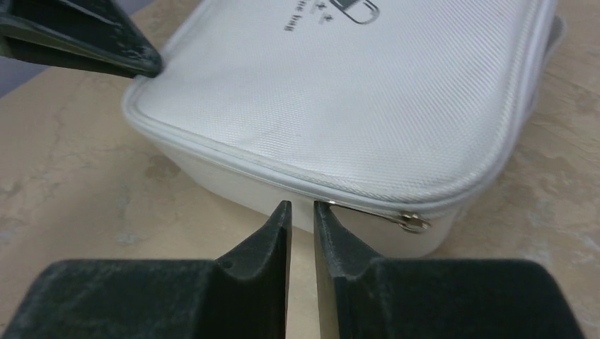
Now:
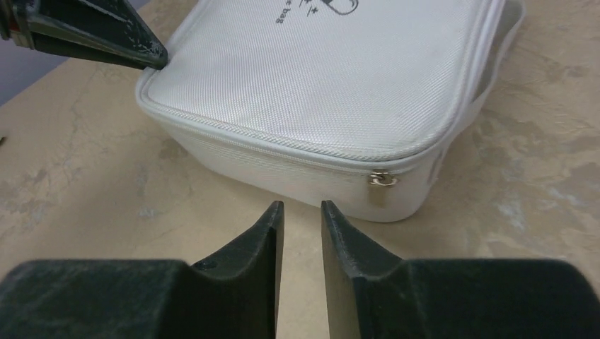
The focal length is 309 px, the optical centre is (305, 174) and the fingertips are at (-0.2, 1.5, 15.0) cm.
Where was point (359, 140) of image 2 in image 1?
[383, 175]
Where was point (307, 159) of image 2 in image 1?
[319, 195]
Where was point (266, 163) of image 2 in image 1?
[270, 192]
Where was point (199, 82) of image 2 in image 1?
[194, 95]
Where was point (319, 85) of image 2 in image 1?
[334, 105]
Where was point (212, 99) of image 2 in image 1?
[208, 116]
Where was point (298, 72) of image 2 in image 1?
[309, 89]
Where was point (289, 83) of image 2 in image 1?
[298, 101]
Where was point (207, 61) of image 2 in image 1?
[205, 71]
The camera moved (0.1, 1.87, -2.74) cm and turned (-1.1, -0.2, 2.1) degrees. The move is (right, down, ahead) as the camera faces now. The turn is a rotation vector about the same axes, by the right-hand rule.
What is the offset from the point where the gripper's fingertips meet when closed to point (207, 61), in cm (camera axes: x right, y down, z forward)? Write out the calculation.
Match in image 1: (205, 71)
Lens distortion: small
Without the rotation = (205, 71) rotated by (1.1, 0.2, -2.1) degrees = (202, 68)
Disparity in y = 68 − 61 = 7 px, too small to triangulate
Depth by eye ≈ 22.3 cm
Right of the camera = (x − centre x) × depth ÷ focal length = (207 − 305) × 22.3 ÷ 309 = -7.1 cm
Down from the camera = (y − centre y) × depth ÷ focal length = (61 − 174) × 22.3 ÷ 309 = -8.2 cm
From the fingertips = (right, down, depth) − fingertips = (-7.1, -8.2, 22.3) − (-0.2, 1.5, 15.0) = (-6.9, -9.7, 7.3) cm
Would the fingertips close on that exact spot? no
